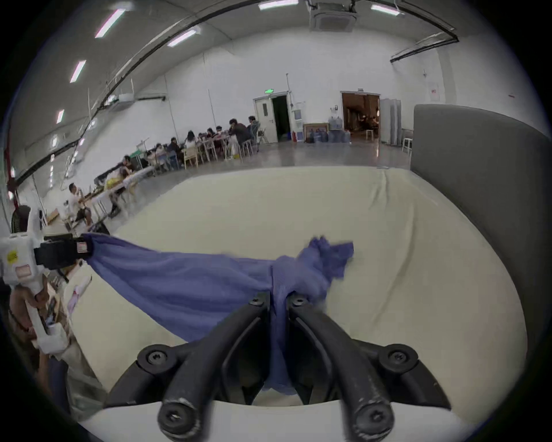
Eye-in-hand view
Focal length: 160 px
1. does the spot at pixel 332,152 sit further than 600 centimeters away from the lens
no
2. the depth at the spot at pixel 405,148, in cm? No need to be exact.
about 431 centimeters
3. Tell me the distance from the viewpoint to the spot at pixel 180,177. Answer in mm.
about 3994 millimeters
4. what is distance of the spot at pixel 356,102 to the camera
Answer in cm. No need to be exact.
about 516 centimeters
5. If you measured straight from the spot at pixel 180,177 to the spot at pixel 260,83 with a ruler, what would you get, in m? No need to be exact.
about 4.93 meters
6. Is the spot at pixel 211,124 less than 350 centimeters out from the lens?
no
